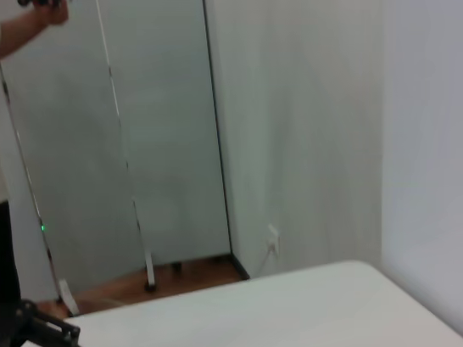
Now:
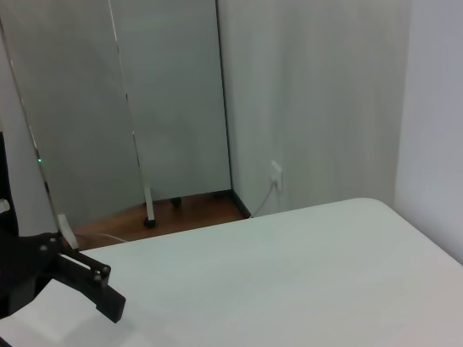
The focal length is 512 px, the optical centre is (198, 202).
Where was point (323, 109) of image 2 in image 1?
[312, 175]
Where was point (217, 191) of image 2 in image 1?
[216, 254]
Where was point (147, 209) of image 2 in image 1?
[148, 274]
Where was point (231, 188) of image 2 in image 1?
[230, 251]
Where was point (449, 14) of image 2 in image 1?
[414, 93]
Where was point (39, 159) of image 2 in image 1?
[42, 226]
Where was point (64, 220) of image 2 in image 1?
[65, 286]
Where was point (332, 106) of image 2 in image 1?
[321, 172]
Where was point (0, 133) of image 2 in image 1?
[5, 202]
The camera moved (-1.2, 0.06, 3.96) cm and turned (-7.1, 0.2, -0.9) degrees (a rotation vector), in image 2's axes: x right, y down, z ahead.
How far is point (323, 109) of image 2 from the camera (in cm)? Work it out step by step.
In image 1: (312, 175)
Lens distortion: small
Corrected for the turn = (312, 175) rotated by (7.1, -0.2, 0.9) degrees = (313, 112)
Disparity in x = 313 - 323 = -10 px
Pixels from centre = 313 - 198 = 115 px
Depth = (focal length · move right - pixels from centre · move ahead) / disparity = (512 · (-1.2) - 115 · 3.96) / (-10) = (-614.4 - 455.4) / (-10) = -1069.8 / (-10) = 107.0 cm
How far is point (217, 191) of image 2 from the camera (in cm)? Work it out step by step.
In image 1: (216, 254)
Lens distortion: small
Corrected for the turn = (216, 254) rotated by (7.1, -0.2, 0.9) degrees = (214, 191)
Disparity in x = 214 - 217 = -3 px, too small to triangulate
Depth ≈ 214.1 cm
